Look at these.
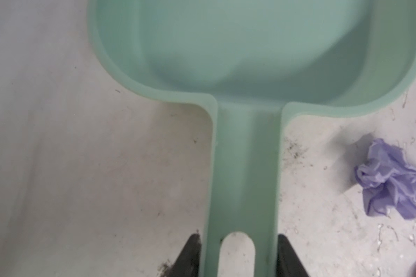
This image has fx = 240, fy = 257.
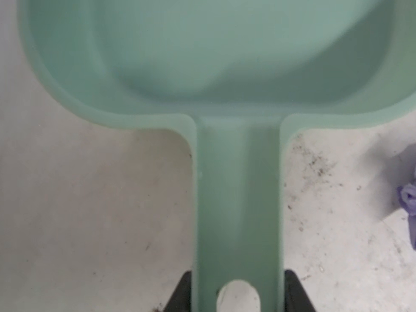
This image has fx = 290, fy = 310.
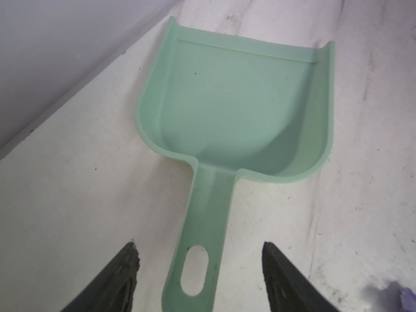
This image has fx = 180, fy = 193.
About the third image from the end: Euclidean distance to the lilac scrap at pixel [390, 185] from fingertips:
72 mm
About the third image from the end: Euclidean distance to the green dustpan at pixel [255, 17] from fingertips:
104 mm
